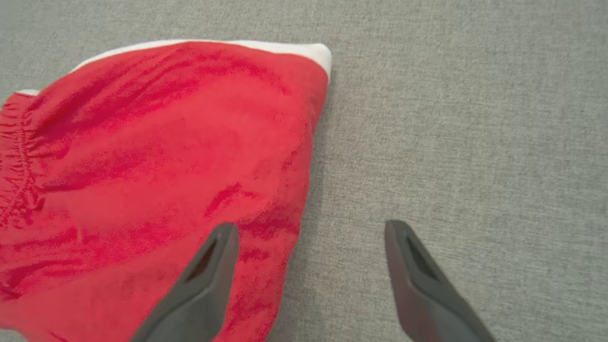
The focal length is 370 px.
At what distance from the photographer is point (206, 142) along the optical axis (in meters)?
0.172

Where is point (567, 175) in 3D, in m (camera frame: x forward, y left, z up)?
(0.165, -0.117, -0.002)

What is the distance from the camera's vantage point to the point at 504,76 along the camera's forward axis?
0.623ft

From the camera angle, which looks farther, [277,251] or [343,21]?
[343,21]

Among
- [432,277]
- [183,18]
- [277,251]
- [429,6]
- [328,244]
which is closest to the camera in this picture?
[432,277]

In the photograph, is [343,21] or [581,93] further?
[343,21]

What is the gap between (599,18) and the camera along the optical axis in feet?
0.642

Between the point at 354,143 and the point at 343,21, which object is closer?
the point at 354,143

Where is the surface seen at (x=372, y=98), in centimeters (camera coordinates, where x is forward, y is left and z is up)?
(19.8, -3.6, 3.7)

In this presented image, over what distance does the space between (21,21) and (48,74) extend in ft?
0.264

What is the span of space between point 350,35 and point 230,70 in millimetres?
78

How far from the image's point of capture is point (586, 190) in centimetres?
16.1

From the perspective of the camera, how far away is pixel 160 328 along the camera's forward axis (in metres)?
0.069

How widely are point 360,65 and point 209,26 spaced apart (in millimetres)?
104

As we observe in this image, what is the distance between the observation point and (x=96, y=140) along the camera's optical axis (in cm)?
18.8

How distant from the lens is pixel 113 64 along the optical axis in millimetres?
186

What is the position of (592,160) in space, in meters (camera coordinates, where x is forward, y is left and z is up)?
(0.166, -0.129, 0.004)

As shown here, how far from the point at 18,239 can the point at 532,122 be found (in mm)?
263

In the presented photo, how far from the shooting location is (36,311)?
15.7cm

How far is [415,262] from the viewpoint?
0.295 ft

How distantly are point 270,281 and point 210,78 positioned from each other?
0.103m

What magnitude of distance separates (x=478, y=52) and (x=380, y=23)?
5.6cm

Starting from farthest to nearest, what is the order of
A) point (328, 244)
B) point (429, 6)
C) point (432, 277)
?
point (429, 6), point (328, 244), point (432, 277)
